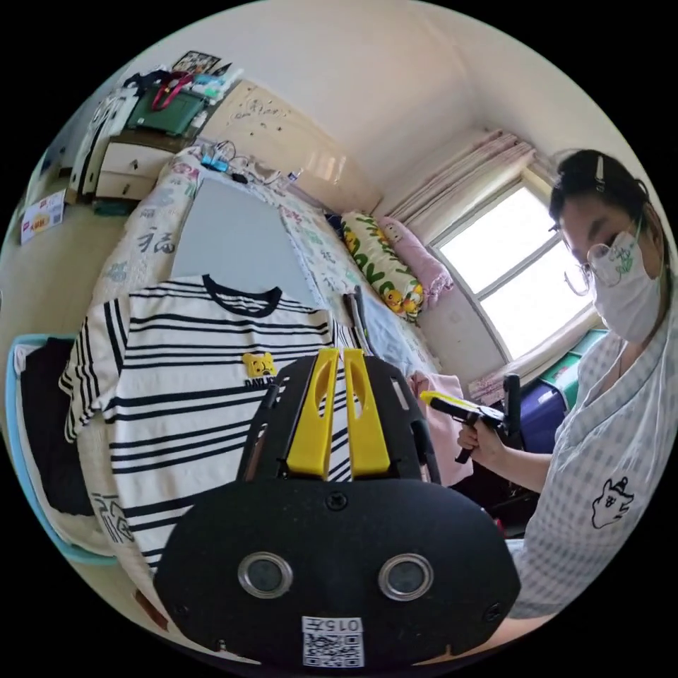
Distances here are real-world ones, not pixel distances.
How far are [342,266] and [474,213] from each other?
1693 mm

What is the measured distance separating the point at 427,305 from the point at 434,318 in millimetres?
152

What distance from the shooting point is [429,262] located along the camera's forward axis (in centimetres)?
127.6

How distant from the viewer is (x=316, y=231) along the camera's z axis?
3.691 feet

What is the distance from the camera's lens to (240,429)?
0.268 metres

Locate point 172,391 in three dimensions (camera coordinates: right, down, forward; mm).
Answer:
(-248, 66, 221)

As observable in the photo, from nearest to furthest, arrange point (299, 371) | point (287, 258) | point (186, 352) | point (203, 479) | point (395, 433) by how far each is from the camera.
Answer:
point (395, 433) → point (299, 371) → point (203, 479) → point (186, 352) → point (287, 258)

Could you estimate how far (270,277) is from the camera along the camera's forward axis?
541 mm

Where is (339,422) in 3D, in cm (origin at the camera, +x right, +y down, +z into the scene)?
(-0.8, 16.6, 41.5)

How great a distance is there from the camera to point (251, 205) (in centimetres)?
72.1

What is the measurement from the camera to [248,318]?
394 mm

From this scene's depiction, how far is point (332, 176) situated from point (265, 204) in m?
1.113

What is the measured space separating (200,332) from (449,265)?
210.3 cm

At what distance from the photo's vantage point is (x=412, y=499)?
0.147 ft

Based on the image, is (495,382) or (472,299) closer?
(495,382)

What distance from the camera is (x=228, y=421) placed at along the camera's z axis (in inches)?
10.29

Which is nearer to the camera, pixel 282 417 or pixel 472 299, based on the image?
pixel 282 417

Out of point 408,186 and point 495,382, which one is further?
point 408,186

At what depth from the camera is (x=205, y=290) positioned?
1.128ft

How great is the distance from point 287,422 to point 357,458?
0.103ft

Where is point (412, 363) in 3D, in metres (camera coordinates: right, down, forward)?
(0.307, 0.075, 0.839)

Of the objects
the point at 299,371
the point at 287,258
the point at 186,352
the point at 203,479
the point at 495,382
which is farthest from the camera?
the point at 495,382

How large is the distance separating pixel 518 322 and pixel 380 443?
6.867 feet
